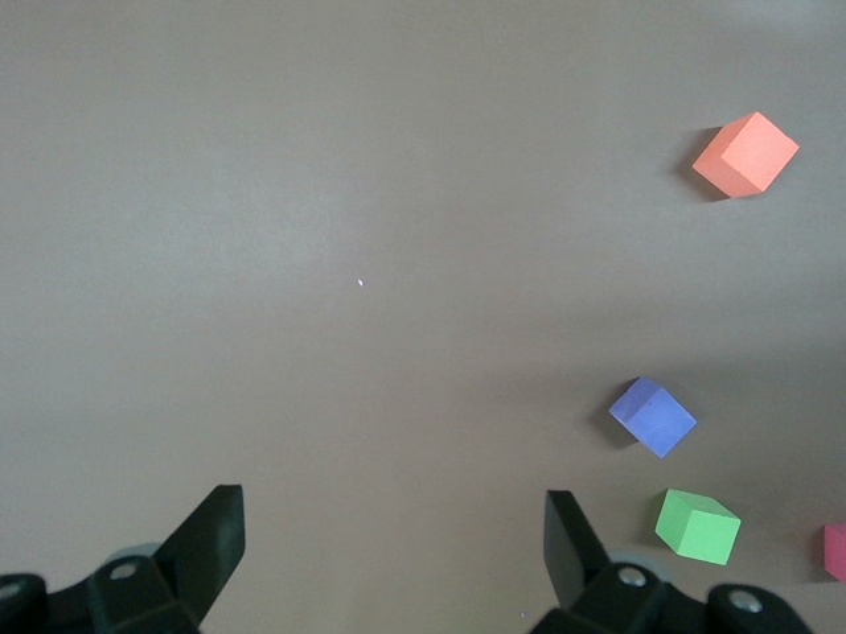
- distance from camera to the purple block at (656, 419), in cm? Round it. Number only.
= 58
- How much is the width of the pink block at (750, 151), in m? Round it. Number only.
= 0.08
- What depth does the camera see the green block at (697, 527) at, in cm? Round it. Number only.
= 60
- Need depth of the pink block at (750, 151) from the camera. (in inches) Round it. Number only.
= 21
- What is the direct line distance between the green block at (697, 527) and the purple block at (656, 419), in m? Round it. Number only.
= 0.14
